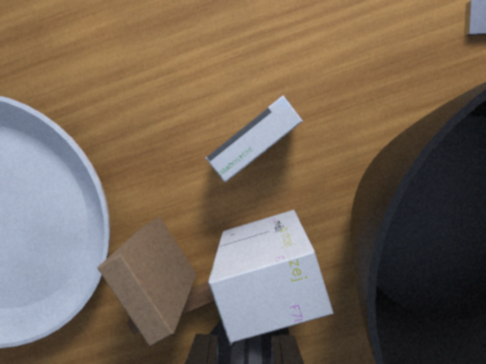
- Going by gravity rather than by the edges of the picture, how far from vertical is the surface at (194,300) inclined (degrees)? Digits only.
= 89
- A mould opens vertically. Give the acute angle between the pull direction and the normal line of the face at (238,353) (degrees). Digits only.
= 90
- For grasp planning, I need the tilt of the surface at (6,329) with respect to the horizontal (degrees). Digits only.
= 38
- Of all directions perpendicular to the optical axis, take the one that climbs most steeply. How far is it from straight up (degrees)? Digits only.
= 82
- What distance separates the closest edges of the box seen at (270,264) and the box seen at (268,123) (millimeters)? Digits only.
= 38
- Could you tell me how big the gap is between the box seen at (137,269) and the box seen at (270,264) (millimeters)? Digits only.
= 28
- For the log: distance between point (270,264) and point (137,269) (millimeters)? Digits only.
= 70
